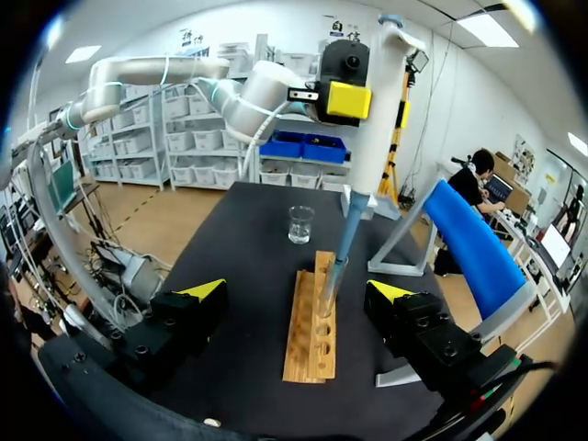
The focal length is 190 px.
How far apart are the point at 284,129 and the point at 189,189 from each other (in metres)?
1.439

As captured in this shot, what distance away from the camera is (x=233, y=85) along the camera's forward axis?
39.9 cm

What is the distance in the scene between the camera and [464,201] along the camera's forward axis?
221 mm

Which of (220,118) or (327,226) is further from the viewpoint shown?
(220,118)

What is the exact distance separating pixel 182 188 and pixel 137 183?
910mm

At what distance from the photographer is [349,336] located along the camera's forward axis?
11.87 inches

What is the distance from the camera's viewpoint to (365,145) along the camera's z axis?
122mm

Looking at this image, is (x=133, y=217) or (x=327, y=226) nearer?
(x=327, y=226)

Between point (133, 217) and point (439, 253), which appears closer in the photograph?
point (439, 253)

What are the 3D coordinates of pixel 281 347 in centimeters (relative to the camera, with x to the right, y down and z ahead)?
(-2.8, 23.2, 28.0)

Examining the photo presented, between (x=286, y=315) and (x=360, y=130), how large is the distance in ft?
1.112

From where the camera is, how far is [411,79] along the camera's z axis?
124.6cm

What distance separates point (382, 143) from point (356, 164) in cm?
2.6

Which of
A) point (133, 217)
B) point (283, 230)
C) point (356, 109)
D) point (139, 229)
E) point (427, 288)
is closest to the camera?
point (356, 109)

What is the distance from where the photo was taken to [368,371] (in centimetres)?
23.7

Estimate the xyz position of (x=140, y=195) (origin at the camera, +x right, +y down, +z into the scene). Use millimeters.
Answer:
(-2222, -271, 2057)

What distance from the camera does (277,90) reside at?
11.53 inches

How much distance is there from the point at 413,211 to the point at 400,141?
2.279 m

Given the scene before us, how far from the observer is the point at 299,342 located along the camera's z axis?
0.916 feet

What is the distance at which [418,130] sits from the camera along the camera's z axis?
2.006 metres

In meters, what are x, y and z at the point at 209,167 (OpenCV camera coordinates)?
(-1.006, -0.531, 1.994)

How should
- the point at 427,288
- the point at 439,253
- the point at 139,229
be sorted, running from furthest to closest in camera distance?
the point at 139,229, the point at 439,253, the point at 427,288

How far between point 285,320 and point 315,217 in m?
0.364
